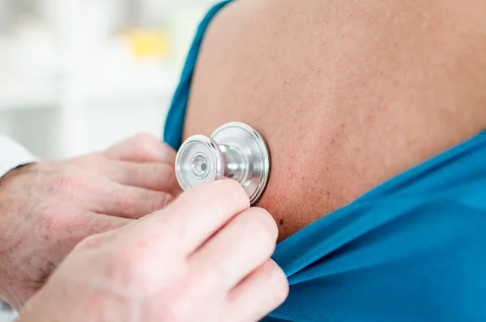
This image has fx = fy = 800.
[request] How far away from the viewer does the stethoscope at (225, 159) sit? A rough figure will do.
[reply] about 0.43 metres
